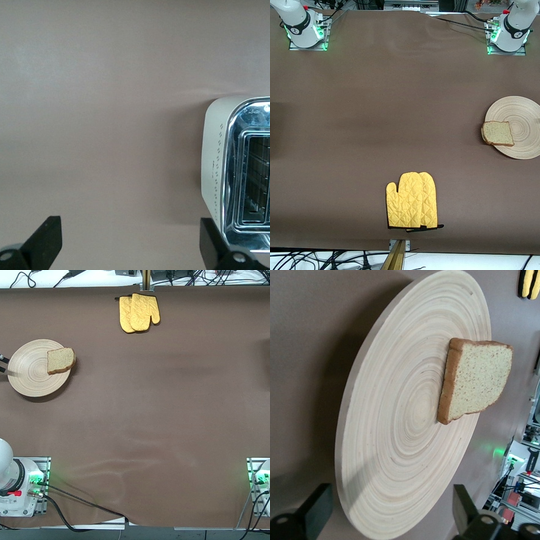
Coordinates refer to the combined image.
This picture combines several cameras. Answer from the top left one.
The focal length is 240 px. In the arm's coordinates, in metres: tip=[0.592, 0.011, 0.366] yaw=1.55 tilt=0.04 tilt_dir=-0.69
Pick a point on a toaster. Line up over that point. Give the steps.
Toaster: at (269, 172)
Going straight down, the gripper lands at: (146, 139)
Error right in the picture ≈ 0.189 m
Error up in the picture ≈ -0.025 m
Picture right, in the arm's axes = (cos(yaw), sin(yaw)) = (cos(1.55), sin(1.55)) = (0.021, 1.000)
Picture up, in the arm's axes = (-sin(yaw), cos(yaw)) = (-1.000, 0.021)
Move = error right × picture right + error up × picture up = 0.189 × (0.021, 1.000) + (-0.025) × (-1.000, 0.021) = (0.029, 0.188) m
New position = tip + move = (0.592, 0.011) + (0.029, 0.188) = (0.621, 0.199) m
Distance to move = √(0.029² + 0.188²) = 0.190 m
Lined up before the move (within 0.02 m)? 0.190 ≥ 0.02, so no
